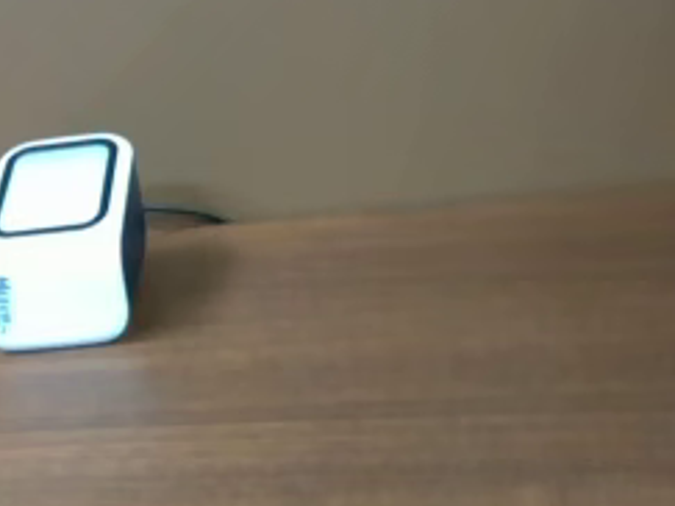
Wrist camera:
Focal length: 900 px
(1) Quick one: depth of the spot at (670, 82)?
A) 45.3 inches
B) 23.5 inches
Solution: B
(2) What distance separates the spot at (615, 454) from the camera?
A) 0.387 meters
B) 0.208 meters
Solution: A
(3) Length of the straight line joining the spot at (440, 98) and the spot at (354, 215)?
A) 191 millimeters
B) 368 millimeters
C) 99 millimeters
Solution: C
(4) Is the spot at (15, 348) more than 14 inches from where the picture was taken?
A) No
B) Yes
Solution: B
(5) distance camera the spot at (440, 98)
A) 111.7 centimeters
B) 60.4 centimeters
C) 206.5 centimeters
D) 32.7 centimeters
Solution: B
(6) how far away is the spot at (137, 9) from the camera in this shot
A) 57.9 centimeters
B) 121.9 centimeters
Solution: A
